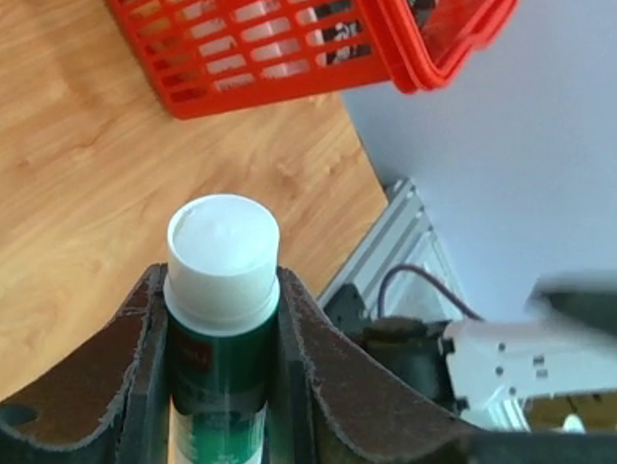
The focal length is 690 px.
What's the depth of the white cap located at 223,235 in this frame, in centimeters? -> 10.6 cm
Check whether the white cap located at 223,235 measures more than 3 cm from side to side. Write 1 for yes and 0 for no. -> 0
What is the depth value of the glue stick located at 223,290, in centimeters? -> 10.6 cm
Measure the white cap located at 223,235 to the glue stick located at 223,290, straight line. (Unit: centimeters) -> 0.9 cm
